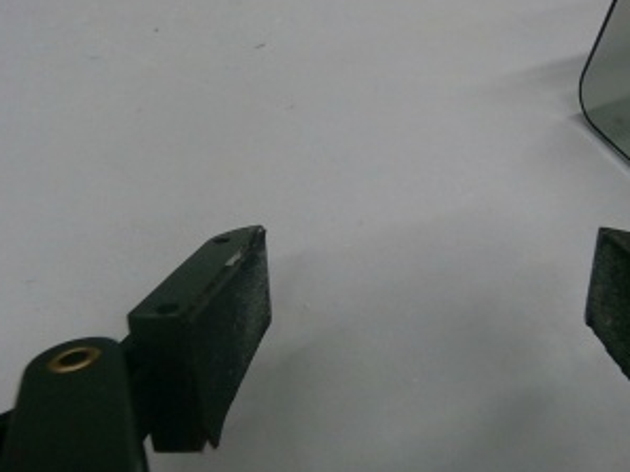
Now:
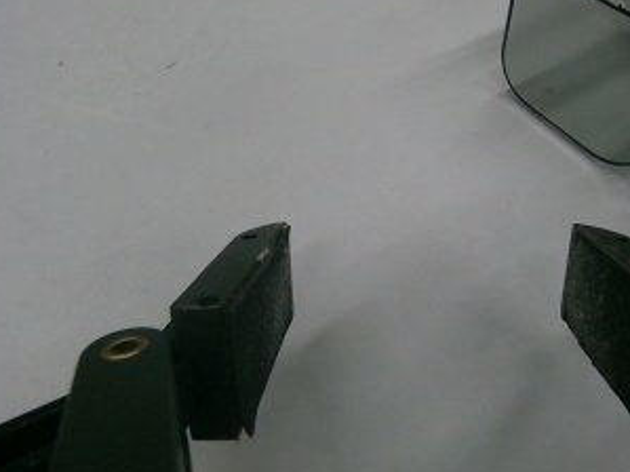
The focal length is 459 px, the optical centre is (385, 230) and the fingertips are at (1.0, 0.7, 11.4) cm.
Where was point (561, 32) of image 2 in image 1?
out of view
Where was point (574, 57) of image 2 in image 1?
out of view
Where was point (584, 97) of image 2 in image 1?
out of view
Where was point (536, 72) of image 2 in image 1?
[610, 100]
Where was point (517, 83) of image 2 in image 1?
[590, 108]
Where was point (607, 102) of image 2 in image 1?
out of view
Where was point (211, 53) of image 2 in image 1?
[298, 40]
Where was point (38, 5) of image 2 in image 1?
out of view
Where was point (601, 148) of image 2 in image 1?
out of view
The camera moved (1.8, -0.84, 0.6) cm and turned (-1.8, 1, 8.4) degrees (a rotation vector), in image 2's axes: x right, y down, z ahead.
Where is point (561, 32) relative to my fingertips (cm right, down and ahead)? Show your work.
Match in image 1: out of view, so can't triangulate
Depth ~ 13.6 cm
Right of the camera = (x - centre x) * depth / focal length = (561 - 385) * 13.6 / 459 = 5.2 cm
Down from the camera = (y - centre y) * depth / focal length = (32 - 230) * 13.6 / 459 = -5.9 cm
Offset = (right, down, depth) - fingertips = (5.2, -5.9, 13.6) - (1.0, 0.7, 11.4) = (4.2, -6.6, 2.2) cm
Between the fingers? no
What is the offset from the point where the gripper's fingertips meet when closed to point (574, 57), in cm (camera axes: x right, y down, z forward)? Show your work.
Match in image 1: out of view, so can't triangulate
Depth ~ 13.7 cm
Right of the camera = (x - centre x) * depth / focal length = (574 - 385) * 13.7 / 459 = 5.6 cm
Down from the camera = (y - centre y) * depth / focal length = (57 - 230) * 13.7 / 459 = -5.2 cm
Offset = (right, down, depth) - fingertips = (5.6, -5.2, 13.7) - (1.0, 0.7, 11.4) = (4.6, -5.9, 2.3) cm
Between the fingers? no
